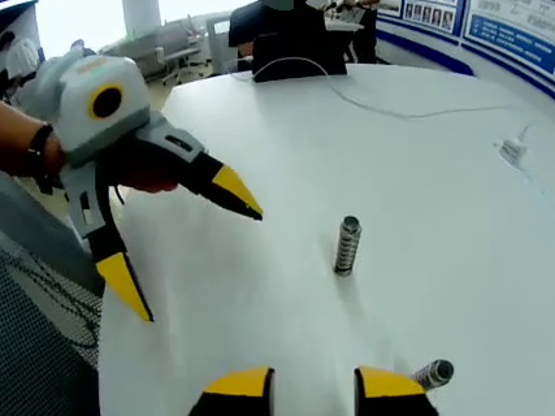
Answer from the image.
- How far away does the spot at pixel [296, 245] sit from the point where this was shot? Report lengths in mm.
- 247mm
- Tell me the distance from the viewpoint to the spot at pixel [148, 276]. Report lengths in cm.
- 23cm
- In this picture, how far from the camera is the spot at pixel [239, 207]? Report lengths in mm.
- 207mm
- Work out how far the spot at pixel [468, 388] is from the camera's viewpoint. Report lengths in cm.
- 13cm
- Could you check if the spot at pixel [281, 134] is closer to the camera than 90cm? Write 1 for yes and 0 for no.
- 1
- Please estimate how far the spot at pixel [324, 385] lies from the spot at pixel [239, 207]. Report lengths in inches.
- 6in
